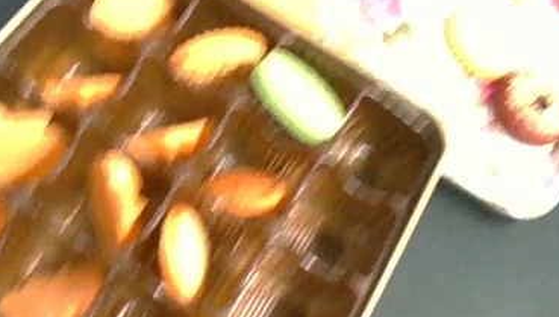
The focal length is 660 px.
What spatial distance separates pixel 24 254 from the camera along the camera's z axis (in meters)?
0.259

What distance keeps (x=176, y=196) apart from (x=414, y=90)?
160mm

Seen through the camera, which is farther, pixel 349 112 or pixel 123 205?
pixel 349 112

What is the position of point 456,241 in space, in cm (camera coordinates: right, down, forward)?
(9.1, 4.3, 33.3)

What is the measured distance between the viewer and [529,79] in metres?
0.367

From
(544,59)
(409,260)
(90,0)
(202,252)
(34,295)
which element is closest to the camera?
(34,295)

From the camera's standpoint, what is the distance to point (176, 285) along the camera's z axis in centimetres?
25.6

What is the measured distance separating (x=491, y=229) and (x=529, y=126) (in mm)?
61

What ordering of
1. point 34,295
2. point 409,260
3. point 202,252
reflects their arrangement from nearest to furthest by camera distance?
point 34,295, point 202,252, point 409,260

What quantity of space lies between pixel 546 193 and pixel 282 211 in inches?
6.18

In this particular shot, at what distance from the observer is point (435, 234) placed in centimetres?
33.2

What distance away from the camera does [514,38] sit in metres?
0.392

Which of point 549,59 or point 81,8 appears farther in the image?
point 549,59

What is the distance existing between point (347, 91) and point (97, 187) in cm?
11.7

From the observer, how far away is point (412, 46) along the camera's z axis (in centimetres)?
37.6

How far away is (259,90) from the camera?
28.0 cm

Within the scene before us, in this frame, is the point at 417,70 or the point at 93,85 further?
the point at 417,70

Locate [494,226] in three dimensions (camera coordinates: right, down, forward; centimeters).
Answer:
(11.4, 3.6, 34.2)

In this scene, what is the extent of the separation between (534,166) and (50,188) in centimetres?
25.0

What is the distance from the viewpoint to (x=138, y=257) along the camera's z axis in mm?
253

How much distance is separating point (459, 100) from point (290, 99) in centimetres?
12.8

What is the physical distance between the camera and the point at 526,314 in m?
0.325

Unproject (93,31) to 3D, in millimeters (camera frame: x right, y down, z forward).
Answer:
(-80, -54, 294)
